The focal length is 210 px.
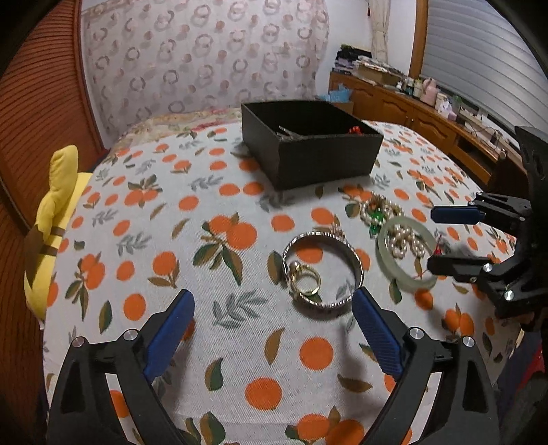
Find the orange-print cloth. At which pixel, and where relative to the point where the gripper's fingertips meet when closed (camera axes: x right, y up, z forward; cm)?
(136, 239), offset (-12.2, 2.9, 3.0)

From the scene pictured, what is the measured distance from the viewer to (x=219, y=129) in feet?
1.010

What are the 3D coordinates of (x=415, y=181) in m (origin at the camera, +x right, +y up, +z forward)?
(0.200, 0.073, 0.243)

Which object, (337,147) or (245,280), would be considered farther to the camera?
(337,147)

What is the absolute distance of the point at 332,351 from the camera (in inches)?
4.43

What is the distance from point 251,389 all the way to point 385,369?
74 mm

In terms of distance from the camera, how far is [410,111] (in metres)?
1.107

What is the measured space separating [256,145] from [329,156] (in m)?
0.086

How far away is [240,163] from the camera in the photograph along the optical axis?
237 millimetres

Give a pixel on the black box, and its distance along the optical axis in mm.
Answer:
[310, 147], 175 mm

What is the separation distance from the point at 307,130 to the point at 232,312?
272 millimetres

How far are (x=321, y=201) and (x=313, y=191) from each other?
1.6 centimetres

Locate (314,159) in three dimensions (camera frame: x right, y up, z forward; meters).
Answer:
(0.039, 0.069, 0.188)

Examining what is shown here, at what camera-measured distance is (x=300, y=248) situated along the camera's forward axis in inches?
6.43

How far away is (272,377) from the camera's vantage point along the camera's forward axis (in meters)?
0.102

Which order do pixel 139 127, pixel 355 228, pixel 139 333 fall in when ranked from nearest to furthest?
pixel 139 333 → pixel 355 228 → pixel 139 127

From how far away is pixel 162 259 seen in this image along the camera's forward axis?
149 mm

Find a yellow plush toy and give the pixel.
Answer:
(51,223)

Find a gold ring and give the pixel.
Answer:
(306, 279)

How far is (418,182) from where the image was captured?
24.2 centimetres

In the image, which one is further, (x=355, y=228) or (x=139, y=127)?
(x=139, y=127)

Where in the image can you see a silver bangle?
[322,270]
